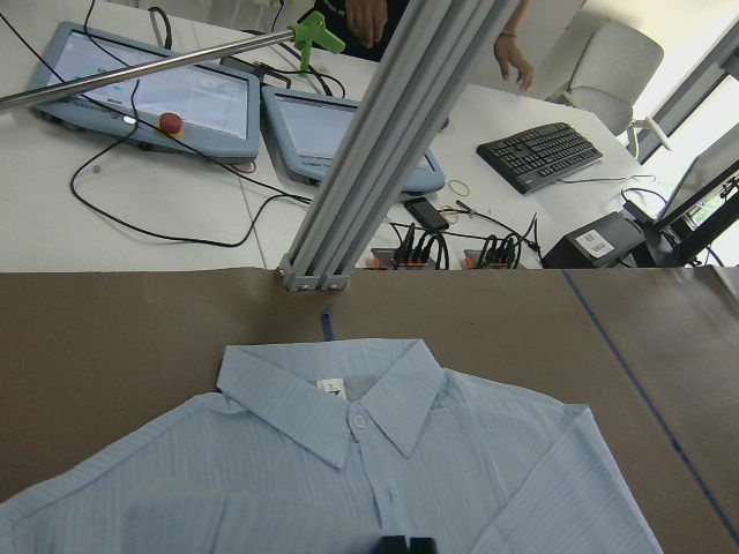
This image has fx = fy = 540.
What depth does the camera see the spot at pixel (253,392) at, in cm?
43.9 cm.

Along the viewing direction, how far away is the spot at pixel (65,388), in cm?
38.5 cm.

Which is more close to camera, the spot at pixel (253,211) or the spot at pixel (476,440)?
The spot at pixel (476,440).

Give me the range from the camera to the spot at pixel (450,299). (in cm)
62.5 cm.

